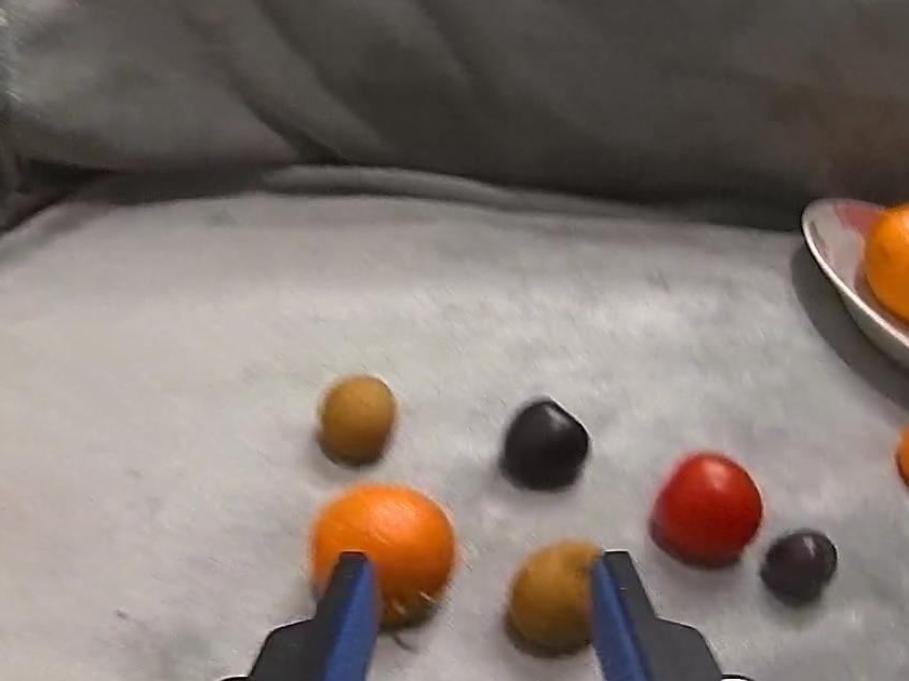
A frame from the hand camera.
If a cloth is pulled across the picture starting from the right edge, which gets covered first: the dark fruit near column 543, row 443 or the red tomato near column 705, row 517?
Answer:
the red tomato
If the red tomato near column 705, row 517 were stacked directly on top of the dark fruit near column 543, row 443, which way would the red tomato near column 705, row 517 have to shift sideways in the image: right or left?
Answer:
left
